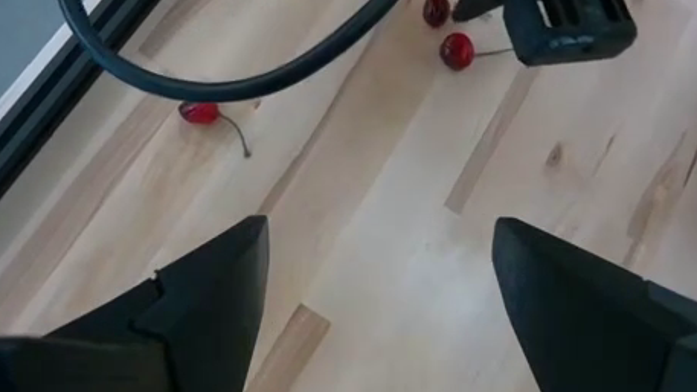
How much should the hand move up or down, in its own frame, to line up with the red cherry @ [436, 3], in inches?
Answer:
You'd move 1.4 inches up.
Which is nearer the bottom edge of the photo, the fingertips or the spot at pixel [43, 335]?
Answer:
The spot at pixel [43, 335] is closer to the bottom edge than the fingertips.
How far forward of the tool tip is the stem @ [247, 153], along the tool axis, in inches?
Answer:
The stem @ [247, 153] is 7.7 inches ahead.
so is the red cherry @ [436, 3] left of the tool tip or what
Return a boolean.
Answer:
False
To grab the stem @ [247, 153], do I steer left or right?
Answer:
Left, no doubt.
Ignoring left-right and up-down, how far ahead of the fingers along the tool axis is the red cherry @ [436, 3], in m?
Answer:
Roughly 0.248 metres ahead of the tips.
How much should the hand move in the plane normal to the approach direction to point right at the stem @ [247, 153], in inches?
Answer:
Move 2.7 inches left and 2.0 inches down.
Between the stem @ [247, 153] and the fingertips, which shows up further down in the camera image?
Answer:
In the camera image, the fingertips appear further down.
